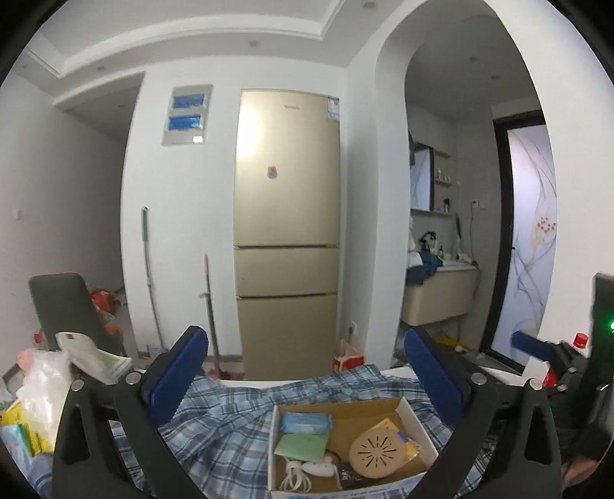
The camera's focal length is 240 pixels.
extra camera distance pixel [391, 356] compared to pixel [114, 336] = 0.62m
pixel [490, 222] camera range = 1.60m
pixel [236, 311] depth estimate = 1.63m
